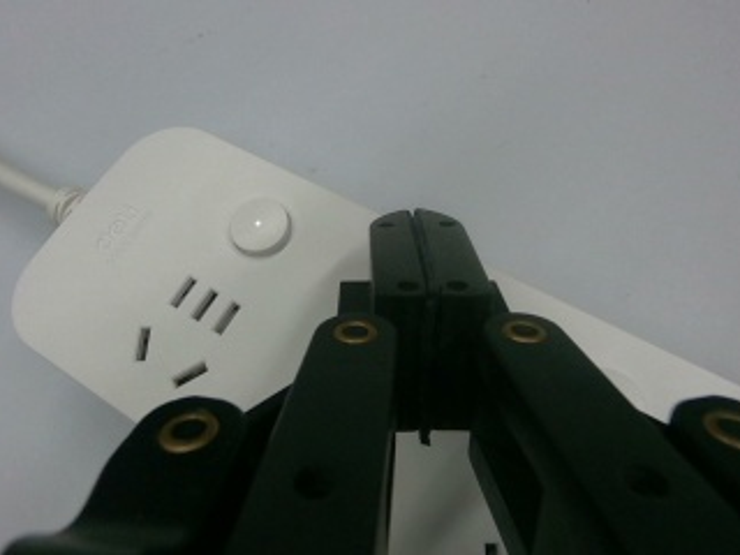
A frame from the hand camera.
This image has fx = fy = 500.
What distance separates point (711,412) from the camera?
Its depth is about 6.1 cm.
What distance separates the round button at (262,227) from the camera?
Its depth is about 11.9 cm.
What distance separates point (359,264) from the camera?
Its depth is about 11.5 cm.
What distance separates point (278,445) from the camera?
Its depth is about 5.5 cm.
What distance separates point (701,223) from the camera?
Its depth is about 14.4 cm.
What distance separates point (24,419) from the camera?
Its depth is about 13.9 cm.
